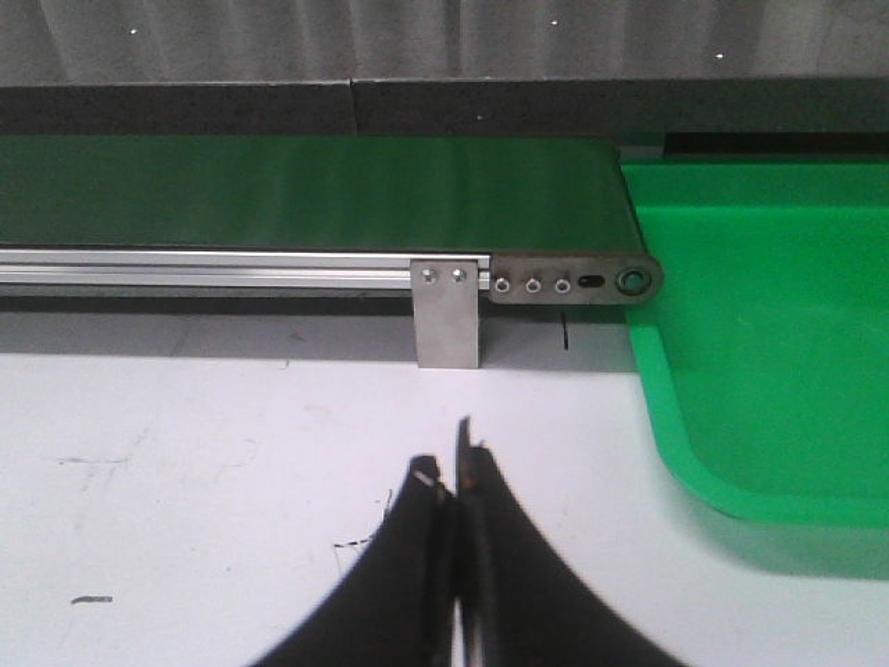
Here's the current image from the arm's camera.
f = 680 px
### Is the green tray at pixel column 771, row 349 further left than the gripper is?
no

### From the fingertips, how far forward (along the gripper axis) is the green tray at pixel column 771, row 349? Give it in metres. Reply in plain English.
Around 0.243 m to go.

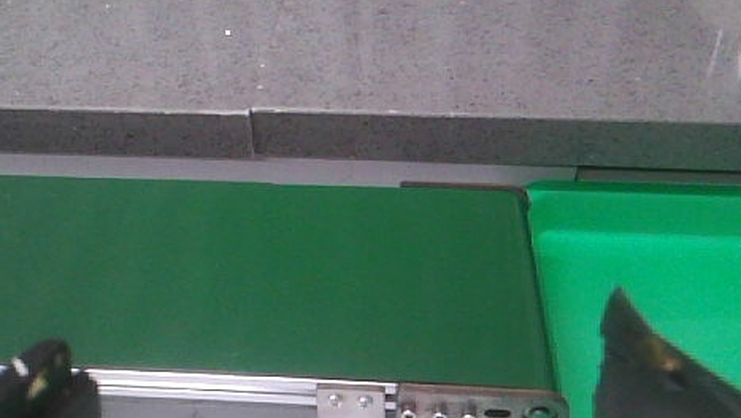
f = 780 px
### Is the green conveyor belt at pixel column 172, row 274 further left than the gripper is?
yes

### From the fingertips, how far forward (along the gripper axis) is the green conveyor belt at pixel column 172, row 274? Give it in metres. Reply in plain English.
Around 0.296 m to go.

